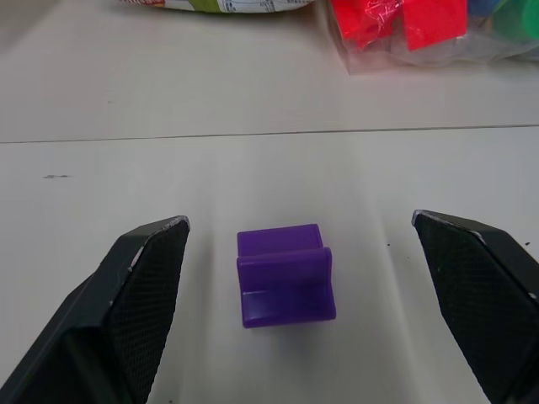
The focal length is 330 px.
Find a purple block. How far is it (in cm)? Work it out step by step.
Pixel: (283, 263)
Opposite edges: (281, 228), (290, 323)
Span in the image = sqrt((290 - 281)^2 + (323 - 228)^2) = 95 px
Actual span: about 3.4 cm
Distance = focal length * actual span / span in the image = 330 * 3.4 / 95 = 11.8 cm
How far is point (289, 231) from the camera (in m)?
0.125
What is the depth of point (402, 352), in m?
0.115
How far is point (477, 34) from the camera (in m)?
0.217
